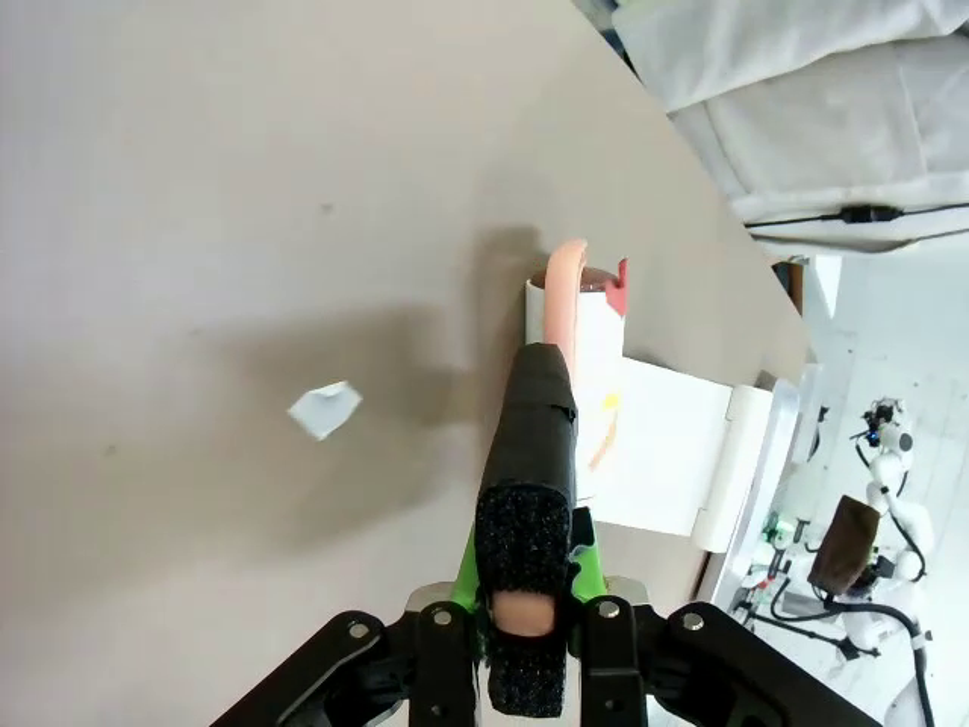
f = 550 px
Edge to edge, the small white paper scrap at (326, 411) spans 2.2 cm.
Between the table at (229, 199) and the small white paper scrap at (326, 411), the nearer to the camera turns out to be the table.
